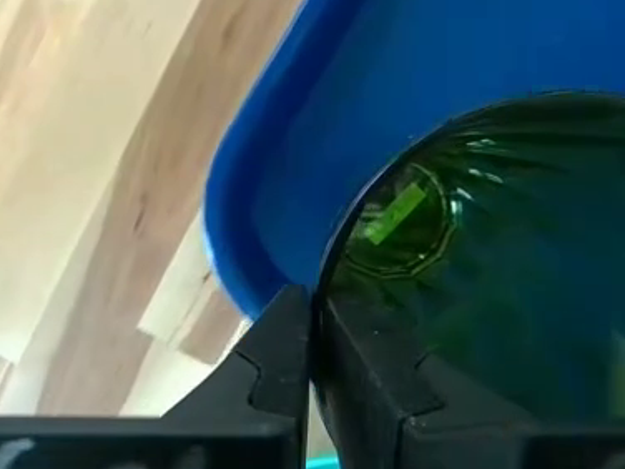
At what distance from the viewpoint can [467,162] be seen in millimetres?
124

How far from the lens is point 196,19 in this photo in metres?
0.240

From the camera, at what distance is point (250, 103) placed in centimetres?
23.1

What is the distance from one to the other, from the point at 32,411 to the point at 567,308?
10.27 inches

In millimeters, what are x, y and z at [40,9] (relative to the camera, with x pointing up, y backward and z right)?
(104, -234, -125)

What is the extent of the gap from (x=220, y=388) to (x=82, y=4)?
9.12 inches

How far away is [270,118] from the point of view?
0.238 metres

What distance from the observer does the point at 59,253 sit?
0.257 metres

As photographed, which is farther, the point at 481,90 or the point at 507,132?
the point at 481,90

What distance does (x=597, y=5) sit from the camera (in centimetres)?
24.9

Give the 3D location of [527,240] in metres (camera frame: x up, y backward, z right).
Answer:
(-0.001, -0.129, 0.049)

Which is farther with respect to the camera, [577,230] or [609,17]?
[609,17]

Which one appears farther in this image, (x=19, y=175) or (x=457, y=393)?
(x=19, y=175)

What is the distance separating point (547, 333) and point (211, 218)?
154 mm

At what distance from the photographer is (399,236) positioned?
0.411 ft

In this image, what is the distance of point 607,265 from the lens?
13.0cm

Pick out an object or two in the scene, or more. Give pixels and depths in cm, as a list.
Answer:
- cup (565, 295): 13.0 cm
